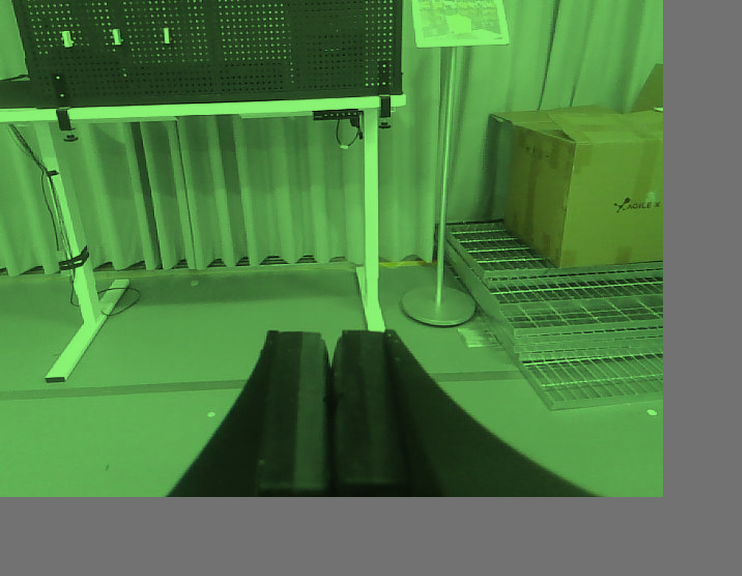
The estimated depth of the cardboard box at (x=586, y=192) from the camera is 172 centimetres.
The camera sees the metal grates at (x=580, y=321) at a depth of 169 centimetres.
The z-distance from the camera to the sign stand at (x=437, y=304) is 197 centimetres.
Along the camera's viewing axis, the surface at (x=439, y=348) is 175 centimetres out.
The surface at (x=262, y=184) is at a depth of 223 centimetres.
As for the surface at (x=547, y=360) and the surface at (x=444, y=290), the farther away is the surface at (x=444, y=290).
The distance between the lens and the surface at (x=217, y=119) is 209 centimetres.
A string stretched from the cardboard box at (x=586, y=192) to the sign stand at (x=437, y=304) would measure 65 centimetres.
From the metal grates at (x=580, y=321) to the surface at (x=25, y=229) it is 227 centimetres.
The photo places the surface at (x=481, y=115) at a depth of 229 centimetres.
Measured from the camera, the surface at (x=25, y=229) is 230 centimetres away.
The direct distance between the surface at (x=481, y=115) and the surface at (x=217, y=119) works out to 115 centimetres.
